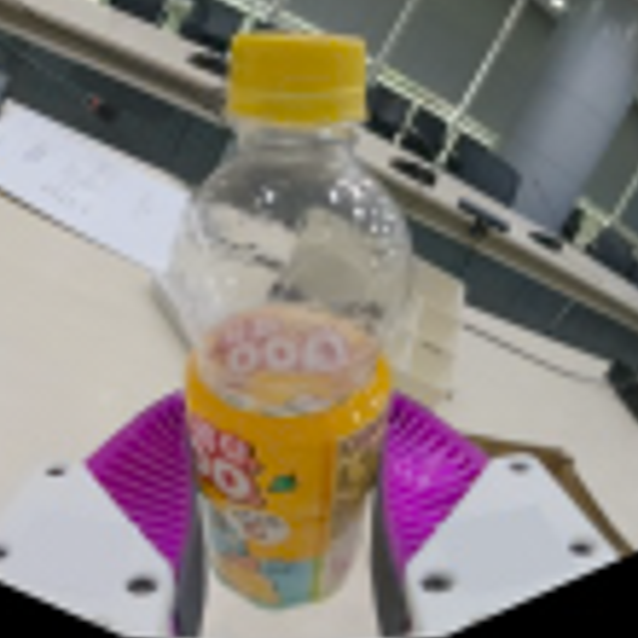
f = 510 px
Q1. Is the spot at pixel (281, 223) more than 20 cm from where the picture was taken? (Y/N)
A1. N.

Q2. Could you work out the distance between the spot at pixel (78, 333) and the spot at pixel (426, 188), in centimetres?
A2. 179.5

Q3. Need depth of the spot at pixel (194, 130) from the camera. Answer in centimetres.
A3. 217.2

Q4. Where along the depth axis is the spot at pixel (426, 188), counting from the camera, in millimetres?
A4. 1984

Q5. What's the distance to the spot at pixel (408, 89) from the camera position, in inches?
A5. 222.5

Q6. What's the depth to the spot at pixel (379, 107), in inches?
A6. 206.8

